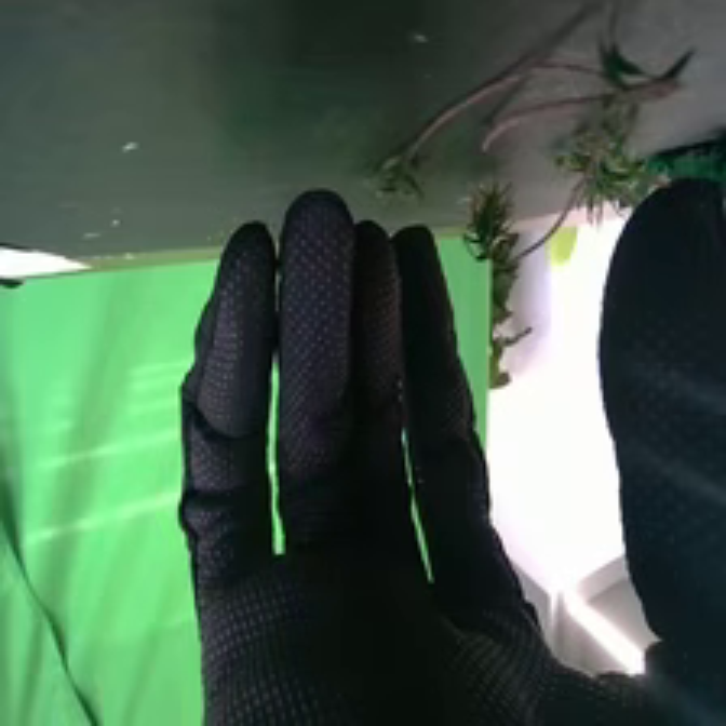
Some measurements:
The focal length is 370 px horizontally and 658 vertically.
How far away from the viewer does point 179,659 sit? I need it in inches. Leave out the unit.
42.1
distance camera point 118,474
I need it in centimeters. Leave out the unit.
103.6
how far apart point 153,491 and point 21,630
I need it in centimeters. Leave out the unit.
41.3
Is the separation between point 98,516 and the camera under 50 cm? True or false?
False
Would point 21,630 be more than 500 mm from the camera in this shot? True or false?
True
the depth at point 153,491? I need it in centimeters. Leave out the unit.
104.7
